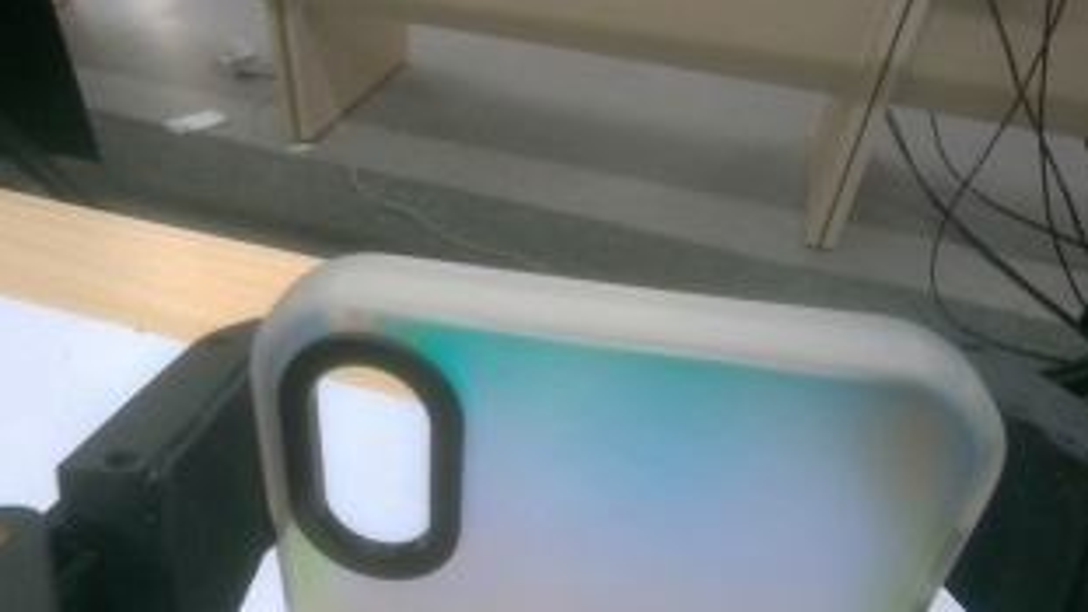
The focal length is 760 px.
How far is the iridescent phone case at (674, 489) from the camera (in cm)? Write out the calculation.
True size ≈ 7.4 cm
Edge pixels: (271, 489), (991, 489)
Size in the image = 991 - 271 = 720 px
Distance from the camera = focal length × true size / size in the image = 760 × 7.4 / 720 = 7.8 cm
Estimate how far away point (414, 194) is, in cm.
166.2
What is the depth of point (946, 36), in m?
1.25
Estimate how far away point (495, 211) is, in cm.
163.5
